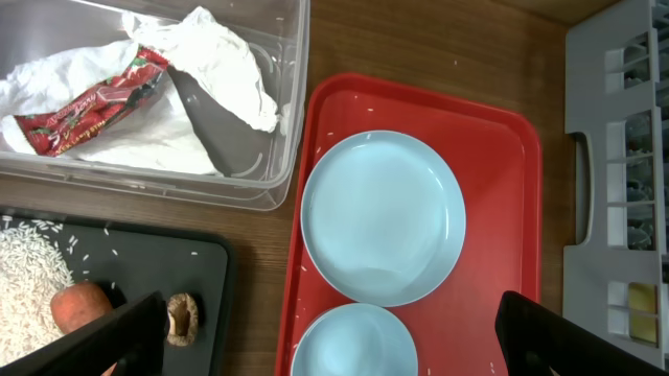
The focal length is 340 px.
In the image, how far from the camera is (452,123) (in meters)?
0.414

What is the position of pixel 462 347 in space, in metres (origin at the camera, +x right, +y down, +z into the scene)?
(0.143, 0.178, 0.378)

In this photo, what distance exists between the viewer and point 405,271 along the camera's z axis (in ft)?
1.217

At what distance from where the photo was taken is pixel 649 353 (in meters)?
0.333

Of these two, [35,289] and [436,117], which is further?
[436,117]

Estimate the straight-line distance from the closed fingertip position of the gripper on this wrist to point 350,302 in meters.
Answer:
0.273

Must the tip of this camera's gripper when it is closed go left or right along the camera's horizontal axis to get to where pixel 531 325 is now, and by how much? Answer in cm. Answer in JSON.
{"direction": "right", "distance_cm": 4.7}

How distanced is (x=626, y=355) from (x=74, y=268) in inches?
14.72

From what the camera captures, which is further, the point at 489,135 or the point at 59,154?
the point at 489,135

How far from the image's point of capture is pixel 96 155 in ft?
0.933

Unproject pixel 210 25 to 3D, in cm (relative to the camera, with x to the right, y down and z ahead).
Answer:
(-12.0, -15.8, 32.6)

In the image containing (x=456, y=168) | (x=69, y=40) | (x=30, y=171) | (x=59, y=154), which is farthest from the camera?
(x=456, y=168)

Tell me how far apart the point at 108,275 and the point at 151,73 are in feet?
0.614

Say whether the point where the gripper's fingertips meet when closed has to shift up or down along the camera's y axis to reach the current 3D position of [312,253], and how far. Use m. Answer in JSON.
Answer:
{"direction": "down", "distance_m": 0.030}

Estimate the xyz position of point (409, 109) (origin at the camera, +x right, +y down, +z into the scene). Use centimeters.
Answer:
(8.7, -9.5, 40.1)

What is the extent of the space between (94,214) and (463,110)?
41.1 centimetres

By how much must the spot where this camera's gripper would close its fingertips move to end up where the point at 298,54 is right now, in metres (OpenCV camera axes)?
(-0.029, -0.141, 0.176)

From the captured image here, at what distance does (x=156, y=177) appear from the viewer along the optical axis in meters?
0.289

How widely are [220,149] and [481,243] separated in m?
0.314

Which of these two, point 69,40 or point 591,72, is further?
point 591,72

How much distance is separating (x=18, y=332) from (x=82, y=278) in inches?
2.32

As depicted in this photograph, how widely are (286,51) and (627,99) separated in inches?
15.45

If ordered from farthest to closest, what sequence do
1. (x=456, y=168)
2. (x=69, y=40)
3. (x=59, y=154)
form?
(x=456, y=168) → (x=69, y=40) → (x=59, y=154)

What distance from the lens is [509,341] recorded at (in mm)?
89

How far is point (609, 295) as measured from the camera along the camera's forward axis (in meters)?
0.375

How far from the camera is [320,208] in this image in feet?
1.168

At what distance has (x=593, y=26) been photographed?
0.437 meters
